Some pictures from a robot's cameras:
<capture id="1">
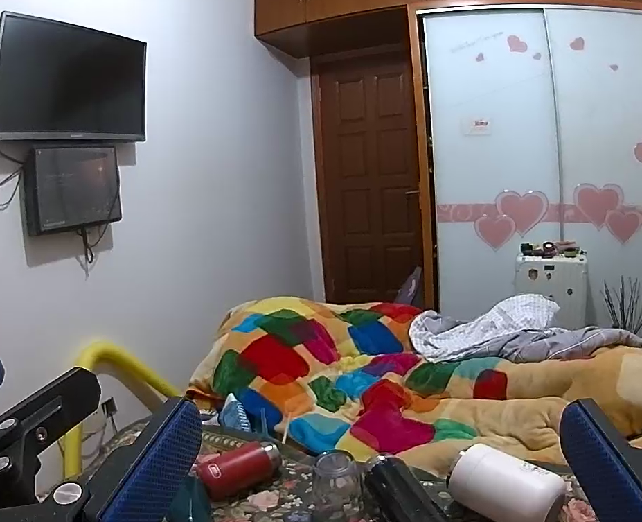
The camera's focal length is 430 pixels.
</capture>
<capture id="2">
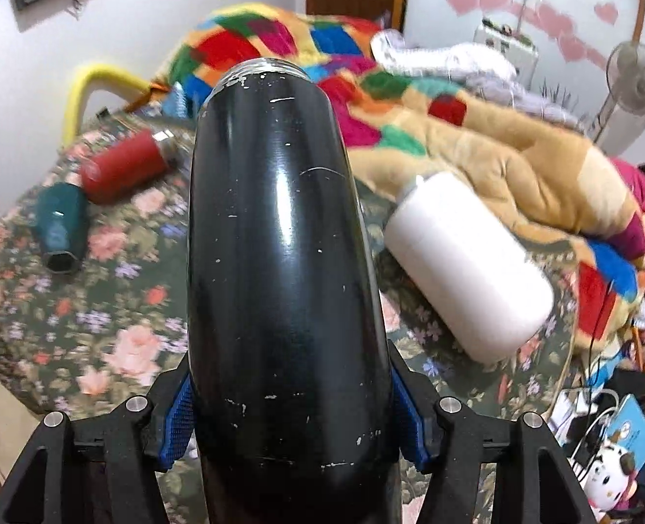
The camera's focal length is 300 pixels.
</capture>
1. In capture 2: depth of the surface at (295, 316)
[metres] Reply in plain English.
I'd say 0.07 m.
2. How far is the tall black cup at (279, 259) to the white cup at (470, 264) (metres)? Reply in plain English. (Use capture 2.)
Close to 0.15 m.
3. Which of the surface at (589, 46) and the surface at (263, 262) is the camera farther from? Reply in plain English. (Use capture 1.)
That would be the surface at (263, 262).
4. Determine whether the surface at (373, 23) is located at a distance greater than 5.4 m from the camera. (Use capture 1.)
no
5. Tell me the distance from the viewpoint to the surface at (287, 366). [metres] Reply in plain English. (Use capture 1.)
The depth is 1.04 m.
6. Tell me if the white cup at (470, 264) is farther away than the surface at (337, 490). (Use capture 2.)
yes
